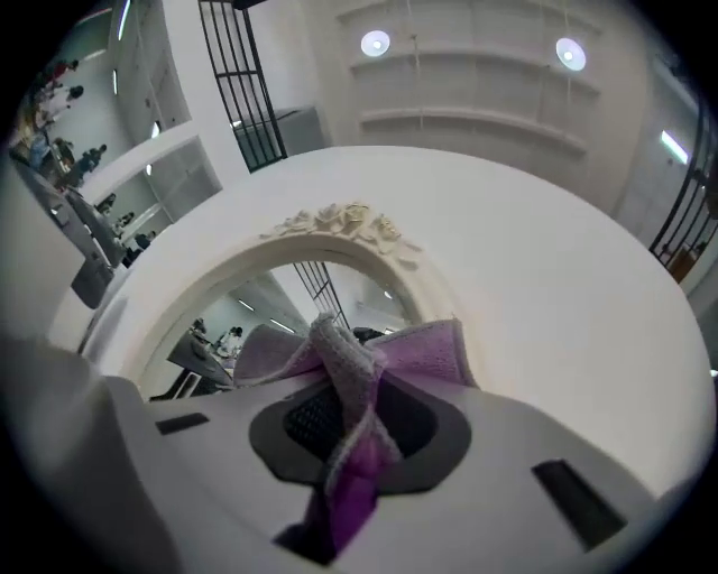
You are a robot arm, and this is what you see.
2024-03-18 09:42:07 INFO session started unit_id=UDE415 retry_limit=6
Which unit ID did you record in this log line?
The unit ID in the log line is UDE415.
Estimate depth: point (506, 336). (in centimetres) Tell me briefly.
From the lens, point (506, 336) is about 11.6 centimetres away.
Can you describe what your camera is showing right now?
My gripper is holding a purple and grey cloth in front of an ornate cream-framed mirror on a white surface, in a room with barred windows or grilles and ceiling lights.
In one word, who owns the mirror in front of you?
Unknown
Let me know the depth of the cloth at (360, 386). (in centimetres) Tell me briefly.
The cloth at (360, 386) appears at a camera distance of 8.5 centimetres.
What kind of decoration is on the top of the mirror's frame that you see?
The top of the frame has raised, carved-looking flowers.
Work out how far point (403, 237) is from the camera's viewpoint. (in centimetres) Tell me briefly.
The camera sees point (403, 237) at a depth of 21.9 centimetres.
